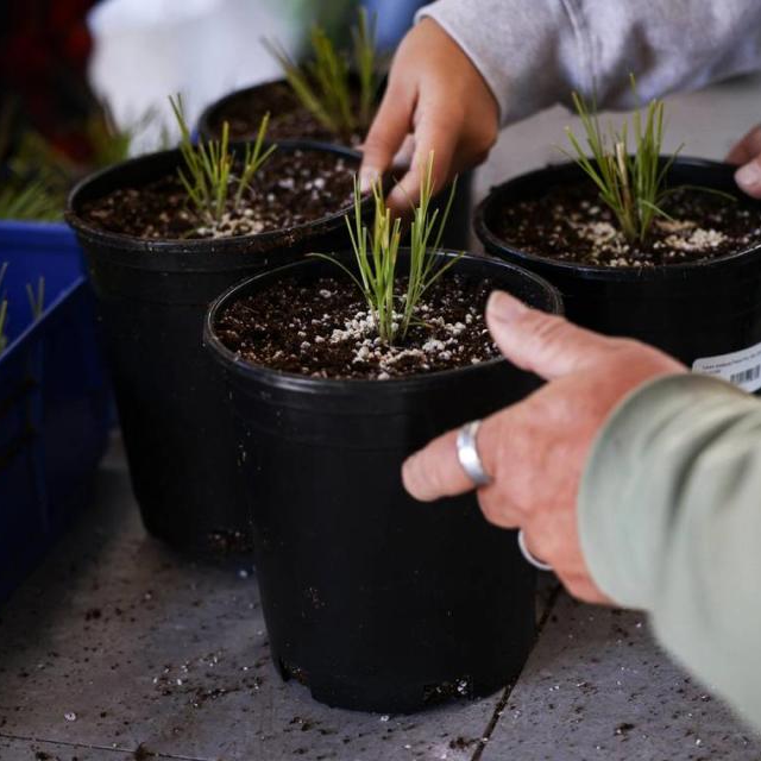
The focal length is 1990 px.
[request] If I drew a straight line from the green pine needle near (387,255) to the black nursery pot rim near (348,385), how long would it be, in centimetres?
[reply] about 9.2 cm
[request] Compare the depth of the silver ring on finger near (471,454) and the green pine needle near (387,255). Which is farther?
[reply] the green pine needle
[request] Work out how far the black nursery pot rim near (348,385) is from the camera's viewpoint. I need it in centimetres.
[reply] about 79.5 cm
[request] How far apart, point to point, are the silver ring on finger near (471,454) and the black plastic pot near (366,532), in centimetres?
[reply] about 10.8 cm
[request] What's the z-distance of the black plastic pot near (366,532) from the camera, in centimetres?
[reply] about 83.4 cm
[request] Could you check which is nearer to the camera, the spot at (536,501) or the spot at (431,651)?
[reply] the spot at (536,501)
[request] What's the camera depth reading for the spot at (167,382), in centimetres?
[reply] about 95.5 cm
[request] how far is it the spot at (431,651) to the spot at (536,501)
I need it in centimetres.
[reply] about 17.2 cm
